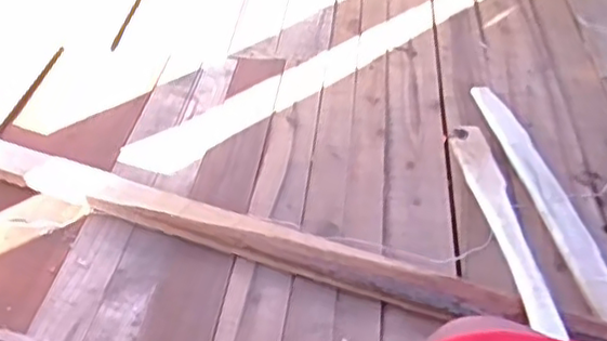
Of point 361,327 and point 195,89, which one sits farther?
point 195,89

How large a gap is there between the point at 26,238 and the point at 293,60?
52.7 centimetres

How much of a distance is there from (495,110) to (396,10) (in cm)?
42.7

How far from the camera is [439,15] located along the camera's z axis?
133.7cm

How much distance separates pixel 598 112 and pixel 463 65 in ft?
0.733

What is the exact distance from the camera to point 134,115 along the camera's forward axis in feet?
3.516

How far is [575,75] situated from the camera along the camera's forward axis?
3.738ft

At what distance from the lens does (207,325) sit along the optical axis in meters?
0.751

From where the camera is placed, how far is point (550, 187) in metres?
0.922

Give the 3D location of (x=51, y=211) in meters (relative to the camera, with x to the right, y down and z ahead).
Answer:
(-0.325, 0.053, 0.901)

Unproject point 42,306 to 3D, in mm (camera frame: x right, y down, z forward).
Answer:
(-294, 153, 791)

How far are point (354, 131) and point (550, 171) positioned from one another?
10.69 inches

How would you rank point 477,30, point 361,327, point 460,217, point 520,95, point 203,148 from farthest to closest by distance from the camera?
point 477,30 → point 520,95 → point 203,148 → point 460,217 → point 361,327

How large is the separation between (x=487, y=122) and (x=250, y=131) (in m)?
0.354

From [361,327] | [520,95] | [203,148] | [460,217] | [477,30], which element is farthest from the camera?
[477,30]

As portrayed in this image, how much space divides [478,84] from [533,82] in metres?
0.092

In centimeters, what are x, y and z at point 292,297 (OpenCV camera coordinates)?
(-1.2, 14.0, 78.1)

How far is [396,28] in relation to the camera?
50.18 inches

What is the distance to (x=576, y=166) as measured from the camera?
38.59 inches

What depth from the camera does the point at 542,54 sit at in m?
1.216

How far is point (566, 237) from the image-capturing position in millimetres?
851

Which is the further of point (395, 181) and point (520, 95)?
point (520, 95)

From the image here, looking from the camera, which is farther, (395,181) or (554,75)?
(554,75)
